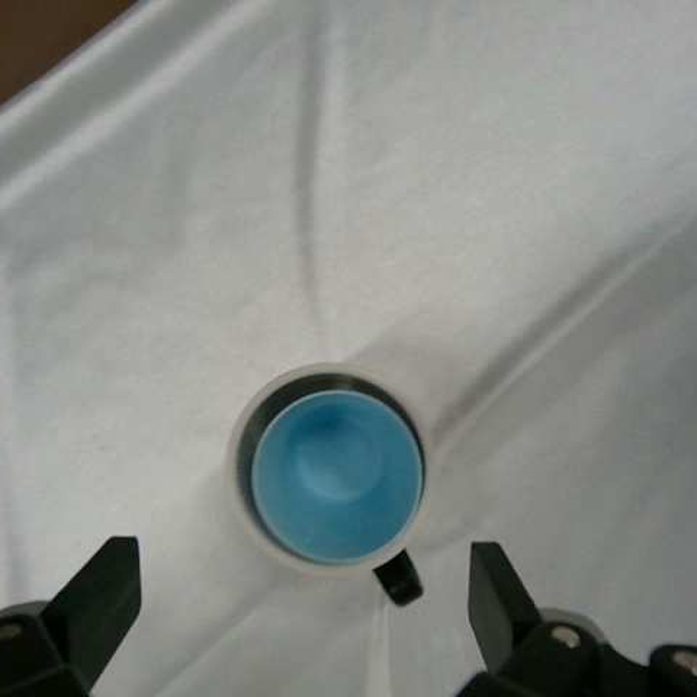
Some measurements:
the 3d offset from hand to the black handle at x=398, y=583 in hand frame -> 0.037 m right, 0.053 m down and 0.094 m forward, relative to the hand.
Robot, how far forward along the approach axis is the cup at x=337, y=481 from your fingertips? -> That'd be 0.105 m.
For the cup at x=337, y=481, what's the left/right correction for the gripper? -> Best guess: 0.008 m right.
